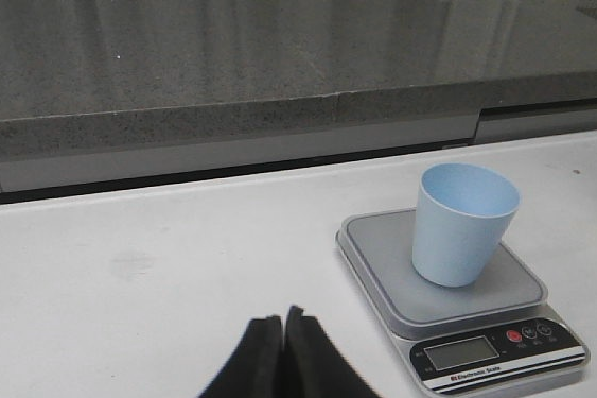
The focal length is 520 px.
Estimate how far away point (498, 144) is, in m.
0.720
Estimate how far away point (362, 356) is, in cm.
41.9
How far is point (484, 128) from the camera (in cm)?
71.2
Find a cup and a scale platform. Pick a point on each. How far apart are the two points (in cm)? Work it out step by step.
Cup: at (468, 204), depth ~ 44.1 cm
Scale platform: at (483, 336), depth ~ 41.4 cm
Gap in the image plane ~ 10.6 cm
Depth gap = 44.1 - 41.4 = 2.7 cm
Straight-line distance = sqrt(gap in the image plane**2 + depth gap**2) = sqrt(10.6**2 + 2.7**2) = 10.9 cm
